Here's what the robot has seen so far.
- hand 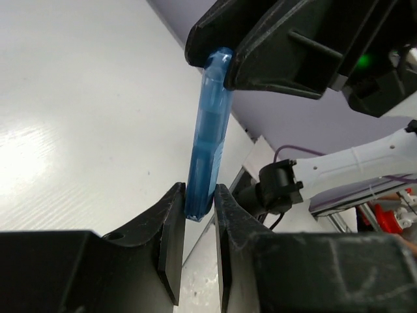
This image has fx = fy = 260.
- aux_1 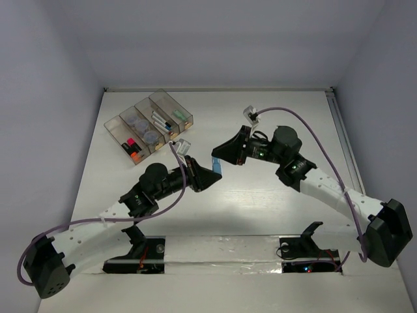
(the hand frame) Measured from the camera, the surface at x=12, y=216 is 26.7 cm away.
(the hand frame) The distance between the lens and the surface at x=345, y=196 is 72.5 cm.
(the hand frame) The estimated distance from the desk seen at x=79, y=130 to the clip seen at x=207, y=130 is 31.6 cm.
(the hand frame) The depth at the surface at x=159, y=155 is 45.7 cm.
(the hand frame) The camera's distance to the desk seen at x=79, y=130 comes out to 36.5 cm.
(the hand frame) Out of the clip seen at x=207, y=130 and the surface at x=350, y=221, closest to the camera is the clip seen at x=207, y=130.
